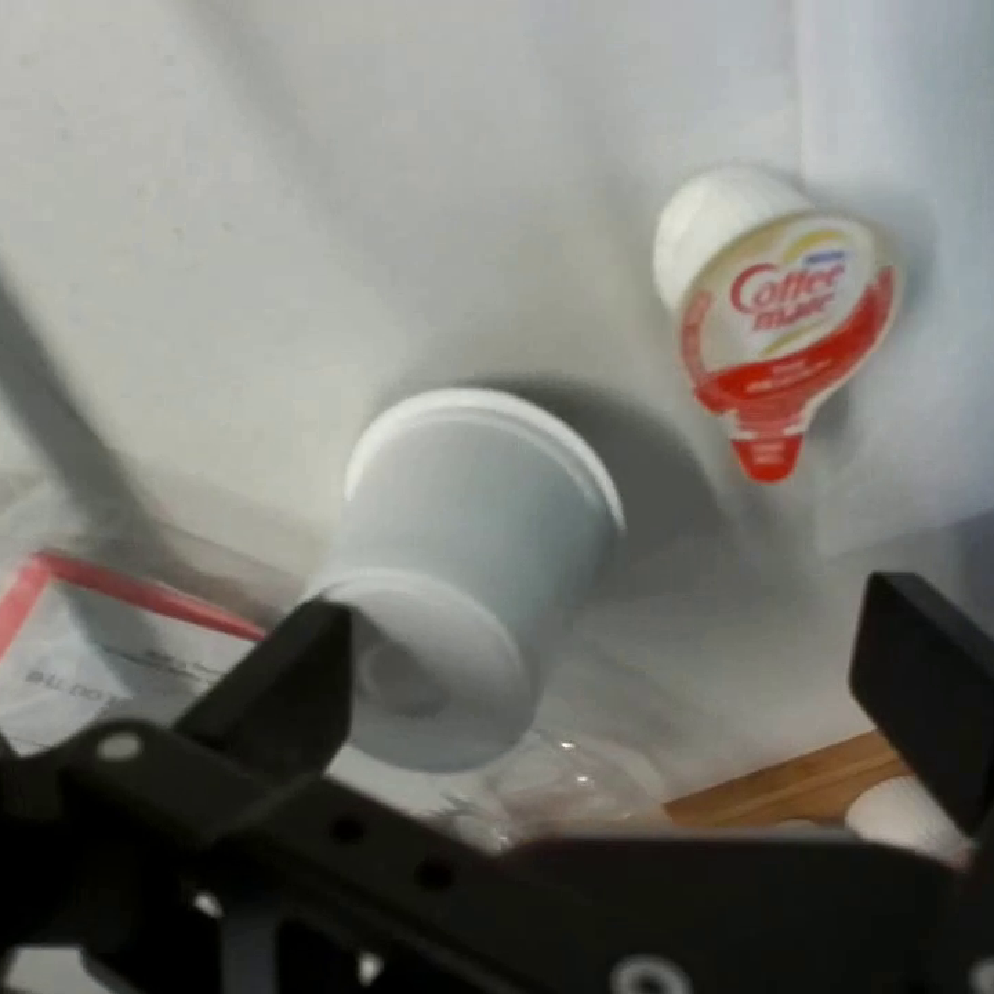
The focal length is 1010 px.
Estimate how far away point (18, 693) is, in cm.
18.9
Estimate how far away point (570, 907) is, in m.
0.08
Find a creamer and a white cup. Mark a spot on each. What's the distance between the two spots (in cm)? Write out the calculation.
Creamer: pixel (777, 319), depth: about 15.2 cm
White cup: pixel (474, 512), depth: about 15.6 cm
Gap across the image: about 5.4 cm
Depth gap = 15.6 - 15.2 = 0.4 cm
Straight-line distance = sqrt(gap across the image^2 + depth gap^2) = sqrt(5.4^2 + 0.4^2) = 5.4 cm
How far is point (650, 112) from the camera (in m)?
0.16
